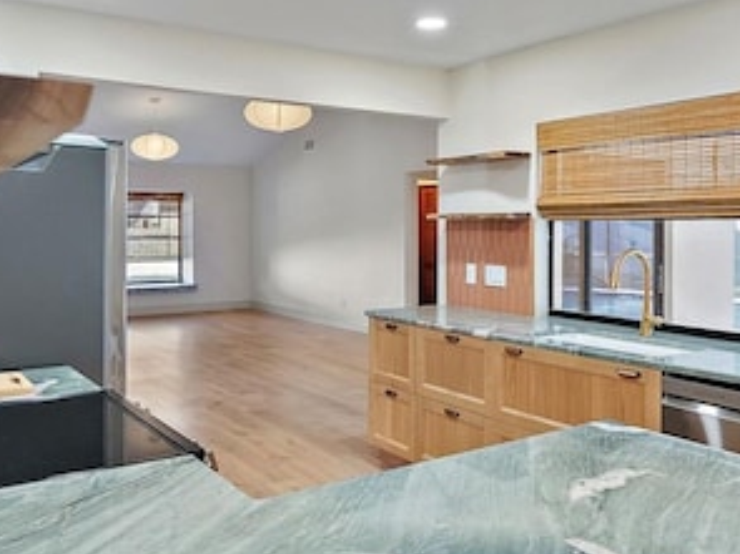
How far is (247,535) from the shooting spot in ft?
3.90

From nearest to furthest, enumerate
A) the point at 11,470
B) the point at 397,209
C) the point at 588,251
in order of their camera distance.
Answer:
the point at 11,470, the point at 588,251, the point at 397,209

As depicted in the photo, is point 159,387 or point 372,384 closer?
point 372,384

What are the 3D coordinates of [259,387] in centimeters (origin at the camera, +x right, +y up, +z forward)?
(-94, -93, 641)

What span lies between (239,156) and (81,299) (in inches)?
341

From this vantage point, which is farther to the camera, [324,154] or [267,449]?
[324,154]

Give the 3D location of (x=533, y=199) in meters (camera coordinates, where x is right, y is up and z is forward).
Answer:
(0.96, 0.47, 4.31)

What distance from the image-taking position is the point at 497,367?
3722 millimetres

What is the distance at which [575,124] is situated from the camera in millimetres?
4009

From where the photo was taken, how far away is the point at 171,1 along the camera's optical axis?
131 inches

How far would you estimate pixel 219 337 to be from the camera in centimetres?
914

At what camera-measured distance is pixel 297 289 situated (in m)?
10.8

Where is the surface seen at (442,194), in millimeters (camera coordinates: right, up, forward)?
(492, 568, 4929)

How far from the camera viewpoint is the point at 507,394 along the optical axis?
367 centimetres

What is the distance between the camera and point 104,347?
3.15 meters

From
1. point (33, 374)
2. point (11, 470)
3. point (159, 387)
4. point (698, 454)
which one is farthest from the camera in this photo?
point (159, 387)

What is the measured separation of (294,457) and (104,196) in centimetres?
212

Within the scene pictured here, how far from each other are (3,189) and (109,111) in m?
6.22

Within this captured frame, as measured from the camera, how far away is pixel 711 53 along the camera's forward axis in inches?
131

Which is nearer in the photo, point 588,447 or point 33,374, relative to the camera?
point 588,447

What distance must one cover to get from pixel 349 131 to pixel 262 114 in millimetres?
3324

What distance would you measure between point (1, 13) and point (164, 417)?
10.0ft

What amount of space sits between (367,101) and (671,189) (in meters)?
1.90
